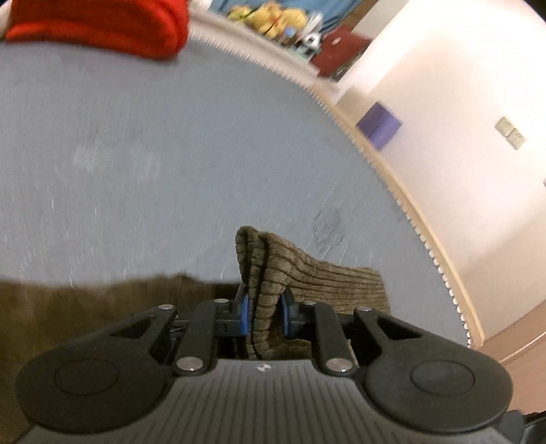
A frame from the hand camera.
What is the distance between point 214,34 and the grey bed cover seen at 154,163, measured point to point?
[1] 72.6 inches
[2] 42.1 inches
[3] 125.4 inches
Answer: [2] 42.1 inches
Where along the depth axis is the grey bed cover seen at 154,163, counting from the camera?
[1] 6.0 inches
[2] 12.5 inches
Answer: [2] 12.5 inches
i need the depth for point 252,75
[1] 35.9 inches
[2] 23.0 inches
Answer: [1] 35.9 inches
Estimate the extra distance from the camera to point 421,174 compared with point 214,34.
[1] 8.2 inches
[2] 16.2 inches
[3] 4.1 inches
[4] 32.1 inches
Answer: [1] 8.2 inches
